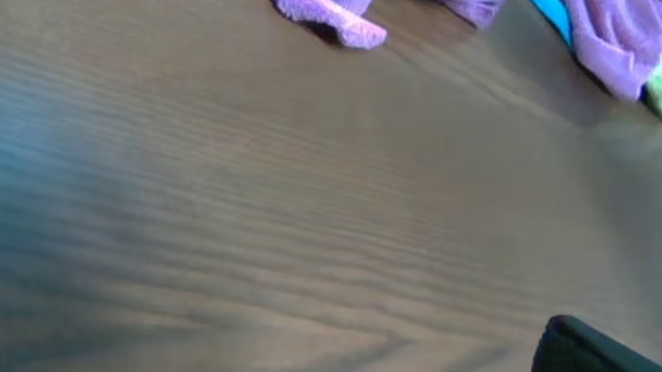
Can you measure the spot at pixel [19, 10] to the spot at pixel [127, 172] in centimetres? Roughly 8.0 centimetres
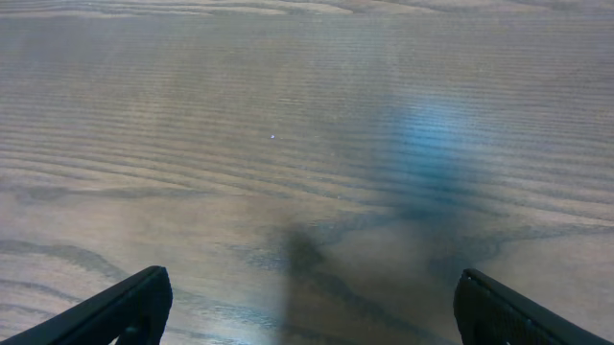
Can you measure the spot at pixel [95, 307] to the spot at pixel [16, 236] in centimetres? Roughly 22.5 centimetres
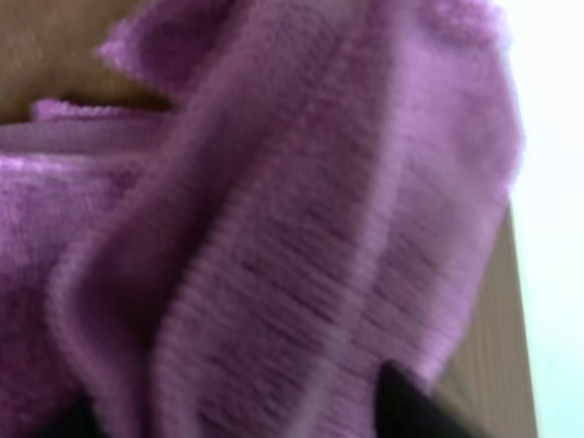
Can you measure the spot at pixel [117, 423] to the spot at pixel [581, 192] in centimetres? Roughly 26.7 centimetres
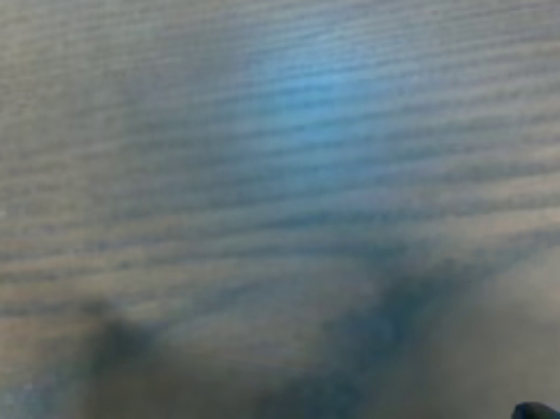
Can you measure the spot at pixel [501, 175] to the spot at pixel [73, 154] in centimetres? Roughly 12.1 centimetres
